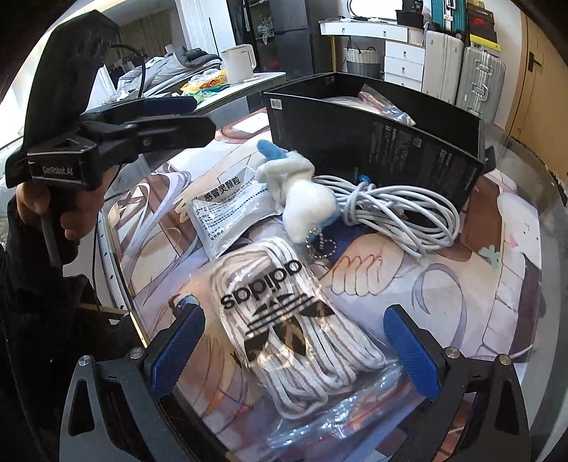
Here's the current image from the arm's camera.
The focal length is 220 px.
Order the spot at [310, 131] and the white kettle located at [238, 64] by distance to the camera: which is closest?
the spot at [310, 131]

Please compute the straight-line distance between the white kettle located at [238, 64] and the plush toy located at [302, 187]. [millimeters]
1138 millimeters

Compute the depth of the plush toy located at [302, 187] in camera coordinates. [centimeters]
13.2 centimeters

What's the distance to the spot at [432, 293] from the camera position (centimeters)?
11.8 centimeters

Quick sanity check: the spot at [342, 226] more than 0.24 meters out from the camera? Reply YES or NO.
NO

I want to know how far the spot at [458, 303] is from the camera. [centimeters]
11.0 centimeters

